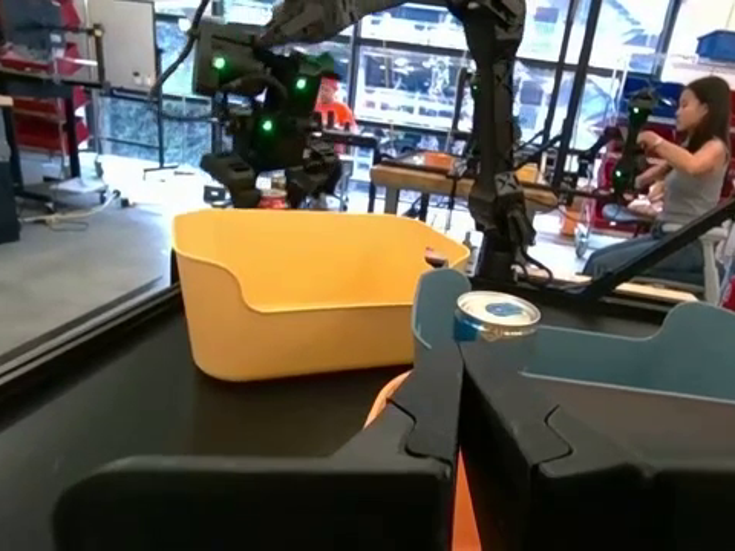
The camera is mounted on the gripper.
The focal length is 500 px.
Operator: What depth does the camera see pixel 339,357 at? Reply in plain English.
Robot: Close to 44.5 cm.
Operator: Pixel 144,195 vs pixel 671,438: is the first one nearer the camera?
Robot: no
Operator: Between pixel 438,179 and pixel 241,163, what's closest to the camera? Reply in plain English.
Robot: Pixel 241,163 is the nearer one.
Operator: How far away from the viewer does pixel 135,410 sit? Reply in plain English.
Robot: Approximately 40.4 cm.
Operator: depth from camera for pixel 544,343
Reply in plain English.
Robot: That's 43.9 cm.
Operator: Tell me the distance between pixel 144,195 and pixel 438,179. Reply in plain English.
Robot: 316.7 cm
